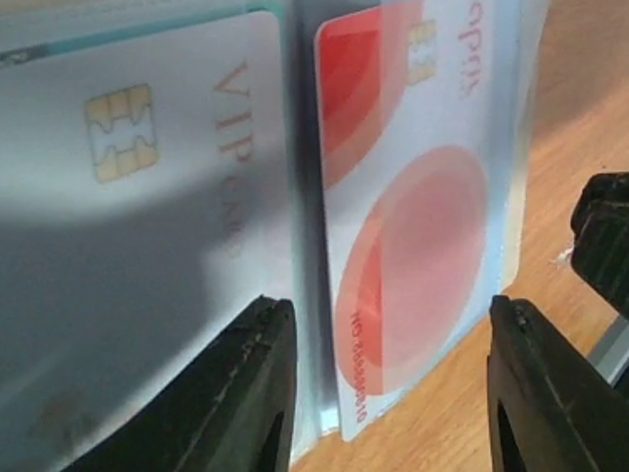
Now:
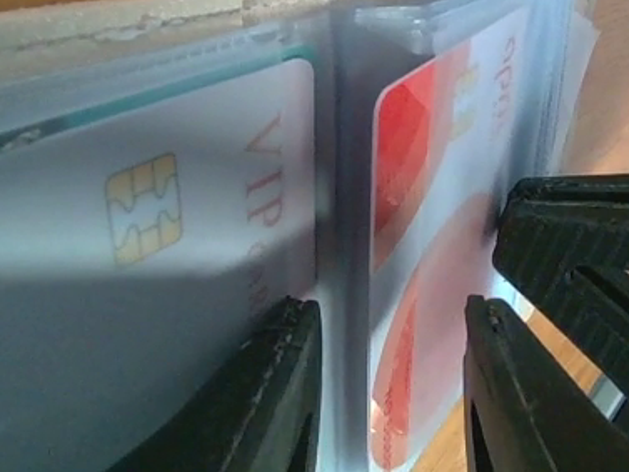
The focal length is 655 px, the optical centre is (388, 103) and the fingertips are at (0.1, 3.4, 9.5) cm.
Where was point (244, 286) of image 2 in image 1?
[219, 215]
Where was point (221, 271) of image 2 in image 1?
[197, 201]
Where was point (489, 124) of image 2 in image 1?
[458, 80]
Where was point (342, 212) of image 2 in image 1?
[307, 151]
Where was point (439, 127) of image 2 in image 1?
[393, 71]
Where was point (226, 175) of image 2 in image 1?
[197, 111]
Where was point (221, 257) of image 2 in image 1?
[196, 188]
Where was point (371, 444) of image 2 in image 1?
[339, 360]
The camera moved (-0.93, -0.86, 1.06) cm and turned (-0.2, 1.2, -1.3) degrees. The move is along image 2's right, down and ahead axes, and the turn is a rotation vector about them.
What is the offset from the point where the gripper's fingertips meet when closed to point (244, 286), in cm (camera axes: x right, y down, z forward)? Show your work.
Same point in image 1: (219, 215)
Lens distortion: small
With the camera's turn undone = (219, 215) rotated by (0.2, -1.2, 1.3) degrees = (202, 209)
Disparity in y = 209 − 286 = -77 px
Pixels from centre = 209 − 103 = 106 px
Depth = (focal length × move down − pixels from centre × move ahead) / disparity = (655 × (-0.86) − 106 × 1.06) / (-77) = (-563.3 − 112.36) / (-77) = -675.66 / (-77) = 8.8 cm
Right of the camera = (x − centre x) × depth / focal length = (244 − 388) × 8.8 / 655 = -1.9 cm
Down from the camera = (y − centre y) × depth / focal length = (286 − 103) × 8.8 / 655 = 2.5 cm
Offset = (right, down, depth) − fingertips = (-1.9, 2.5, 8.8) − (0.1, 3.4, 9.5) = (-2.0, -0.9, -0.7) cm
Between the fingers? maybe
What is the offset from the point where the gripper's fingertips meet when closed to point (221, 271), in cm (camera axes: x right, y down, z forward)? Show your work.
Same point in image 1: (197, 201)
Lens distortion: small
With the camera's turn undone = (197, 201) rotated by (0.2, -1.2, 1.3) degrees = (180, 195)
Disparity in y = 195 − 271 = -76 px
Pixels from centre = 195 − 103 = 92 px
Depth = (focal length × move down − pixels from centre × move ahead) / disparity = (655 × (-0.86) − 92 × 1.06) / (-76) = (-563.3 − 97.52) / (-76) = -660.82 / (-76) = 8.7 cm
Right of the camera = (x − centre x) × depth / focal length = (221 − 388) × 8.7 / 655 = -2.2 cm
Down from the camera = (y − centre y) × depth / focal length = (271 − 103) × 8.7 / 655 = 2.2 cm
Offset = (right, down, depth) − fingertips = (-2.2, 2.2, 8.7) − (0.1, 3.4, 9.5) = (-2.3, -1.2, -0.8) cm
Between the fingers? maybe
